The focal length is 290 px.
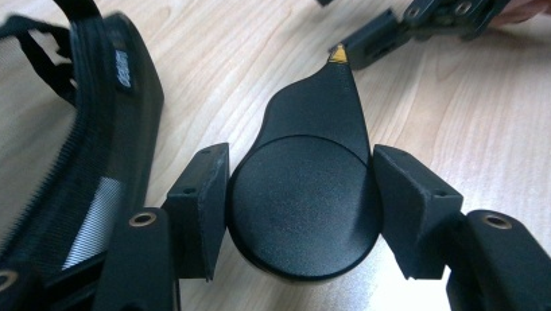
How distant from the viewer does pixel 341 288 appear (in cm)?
13.4

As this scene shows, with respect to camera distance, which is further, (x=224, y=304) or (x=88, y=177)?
(x=224, y=304)

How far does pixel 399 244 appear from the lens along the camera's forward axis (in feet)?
0.273

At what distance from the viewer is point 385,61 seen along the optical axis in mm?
214

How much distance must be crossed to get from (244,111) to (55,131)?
119 mm

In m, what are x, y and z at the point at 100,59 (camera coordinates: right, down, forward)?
(-0.067, -0.036, 0.110)

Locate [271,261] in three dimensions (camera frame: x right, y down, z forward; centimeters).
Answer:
(-0.1, 3.0, 8.2)

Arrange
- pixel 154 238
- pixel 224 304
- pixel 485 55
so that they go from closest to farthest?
pixel 154 238 → pixel 224 304 → pixel 485 55

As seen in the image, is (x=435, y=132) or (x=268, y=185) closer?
(x=268, y=185)

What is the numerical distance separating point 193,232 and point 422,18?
14.8 centimetres

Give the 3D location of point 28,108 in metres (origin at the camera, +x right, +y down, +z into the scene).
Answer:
(-0.163, -0.031, 0.191)

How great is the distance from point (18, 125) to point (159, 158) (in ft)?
0.323

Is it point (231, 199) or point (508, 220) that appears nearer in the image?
point (508, 220)

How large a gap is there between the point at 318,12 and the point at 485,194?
183mm

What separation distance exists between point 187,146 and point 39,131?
0.315 ft

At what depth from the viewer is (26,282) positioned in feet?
0.170

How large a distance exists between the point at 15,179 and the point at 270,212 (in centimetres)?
16.3

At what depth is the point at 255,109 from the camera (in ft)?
0.625

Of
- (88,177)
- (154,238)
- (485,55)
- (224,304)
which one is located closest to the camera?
(154,238)

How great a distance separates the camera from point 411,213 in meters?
0.077

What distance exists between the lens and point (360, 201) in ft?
0.297

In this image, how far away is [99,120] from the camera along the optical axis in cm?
9.3

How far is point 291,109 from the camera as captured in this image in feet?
0.350
